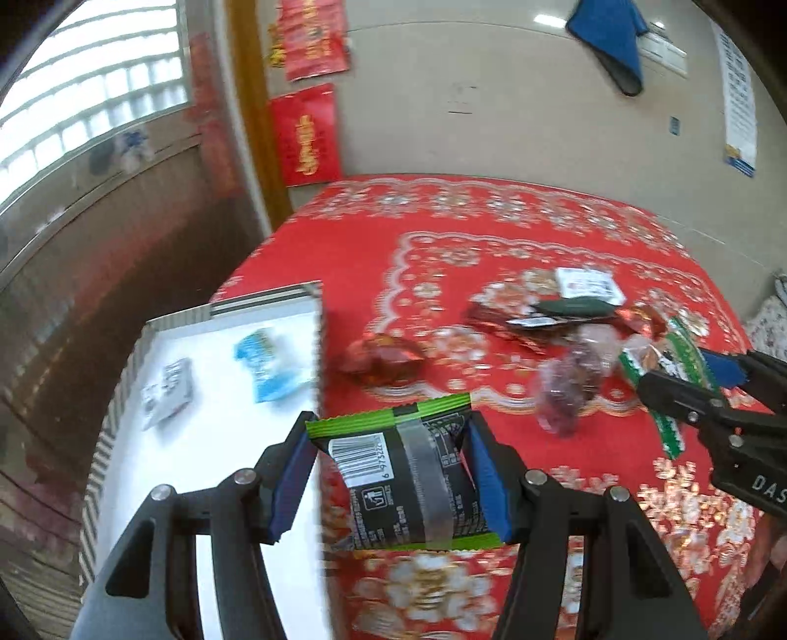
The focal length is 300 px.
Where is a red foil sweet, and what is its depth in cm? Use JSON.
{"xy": [378, 361], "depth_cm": 22.5}
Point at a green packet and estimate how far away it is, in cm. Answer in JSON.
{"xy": [413, 496], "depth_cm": 8.3}
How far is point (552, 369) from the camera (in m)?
0.188
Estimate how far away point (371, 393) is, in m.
0.235
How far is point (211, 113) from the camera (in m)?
0.437
